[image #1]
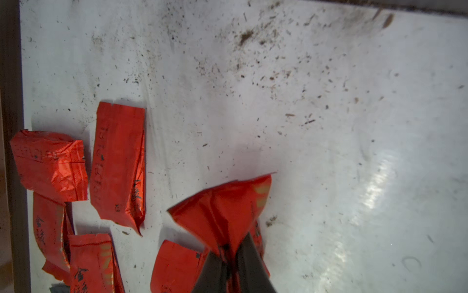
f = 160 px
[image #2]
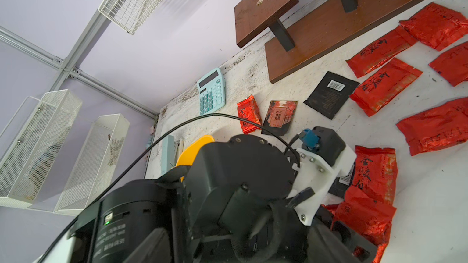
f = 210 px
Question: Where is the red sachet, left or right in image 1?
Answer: left

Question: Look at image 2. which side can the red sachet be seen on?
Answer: right

